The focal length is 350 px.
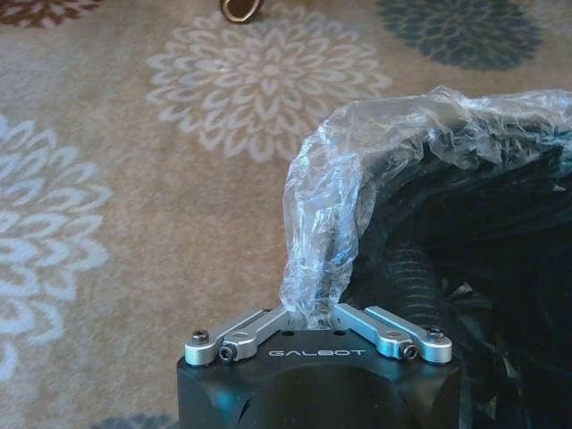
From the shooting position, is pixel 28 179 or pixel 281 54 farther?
pixel 281 54

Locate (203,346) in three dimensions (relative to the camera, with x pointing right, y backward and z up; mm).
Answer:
(-31, -128, -46)

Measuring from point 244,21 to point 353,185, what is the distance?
718 mm

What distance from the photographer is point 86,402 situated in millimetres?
376

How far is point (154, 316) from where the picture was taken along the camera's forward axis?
42.7 centimetres

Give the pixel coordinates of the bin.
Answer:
(465, 231)

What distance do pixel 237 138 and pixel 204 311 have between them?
0.933 ft

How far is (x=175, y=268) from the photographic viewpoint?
1.508 feet

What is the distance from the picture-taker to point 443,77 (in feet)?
2.280

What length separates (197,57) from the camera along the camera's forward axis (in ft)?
2.195

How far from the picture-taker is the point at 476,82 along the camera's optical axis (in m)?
0.694

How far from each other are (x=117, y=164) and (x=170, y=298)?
0.235m

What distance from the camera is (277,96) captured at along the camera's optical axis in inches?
24.93

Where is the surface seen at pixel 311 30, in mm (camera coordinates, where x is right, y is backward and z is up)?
(49, -740, 398)

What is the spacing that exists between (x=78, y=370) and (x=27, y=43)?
616mm

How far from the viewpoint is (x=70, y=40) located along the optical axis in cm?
66.6

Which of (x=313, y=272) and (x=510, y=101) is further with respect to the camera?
(x=510, y=101)

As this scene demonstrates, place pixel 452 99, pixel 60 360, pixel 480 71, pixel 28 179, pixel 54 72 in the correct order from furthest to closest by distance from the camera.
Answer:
pixel 480 71
pixel 54 72
pixel 28 179
pixel 60 360
pixel 452 99
